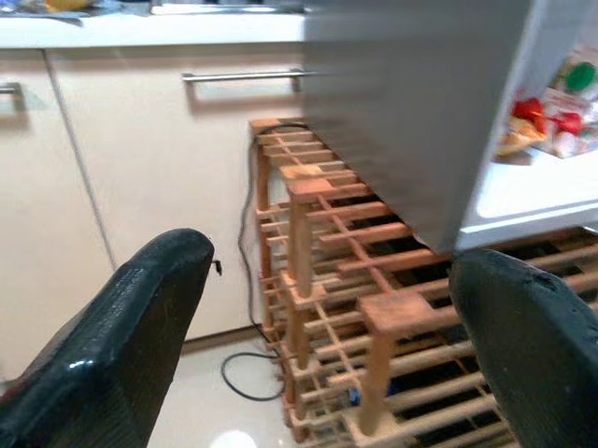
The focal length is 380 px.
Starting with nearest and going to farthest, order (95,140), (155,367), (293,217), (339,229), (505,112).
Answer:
(155,367), (505,112), (339,229), (293,217), (95,140)

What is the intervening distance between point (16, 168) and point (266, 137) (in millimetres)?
407

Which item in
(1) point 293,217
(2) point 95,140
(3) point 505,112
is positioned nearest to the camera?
(3) point 505,112

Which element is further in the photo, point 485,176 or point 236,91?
point 236,91

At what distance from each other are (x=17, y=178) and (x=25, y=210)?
0.06m

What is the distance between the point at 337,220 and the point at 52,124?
486mm

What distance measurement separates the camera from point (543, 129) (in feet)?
1.38

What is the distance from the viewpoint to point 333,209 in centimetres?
43.1

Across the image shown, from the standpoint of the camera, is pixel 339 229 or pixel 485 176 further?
pixel 339 229

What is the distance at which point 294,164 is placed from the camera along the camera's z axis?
55.6cm

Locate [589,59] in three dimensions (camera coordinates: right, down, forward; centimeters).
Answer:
(32.9, -17.9, 42.0)

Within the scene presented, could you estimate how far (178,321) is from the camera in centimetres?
8.3

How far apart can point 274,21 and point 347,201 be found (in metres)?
0.34

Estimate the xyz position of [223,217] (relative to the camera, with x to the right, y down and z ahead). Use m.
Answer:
(-0.145, -0.004, 0.775)

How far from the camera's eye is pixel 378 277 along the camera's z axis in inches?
13.63

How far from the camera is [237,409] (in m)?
0.87

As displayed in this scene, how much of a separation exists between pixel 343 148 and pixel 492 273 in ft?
1.54

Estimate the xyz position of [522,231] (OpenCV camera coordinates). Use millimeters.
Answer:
(227, 12, 373)

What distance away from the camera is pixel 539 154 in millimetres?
459

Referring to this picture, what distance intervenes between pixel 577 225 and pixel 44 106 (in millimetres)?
729

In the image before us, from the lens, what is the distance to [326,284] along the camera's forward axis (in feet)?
1.87

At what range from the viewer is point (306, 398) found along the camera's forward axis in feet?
2.27

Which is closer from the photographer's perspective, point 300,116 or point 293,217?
point 293,217
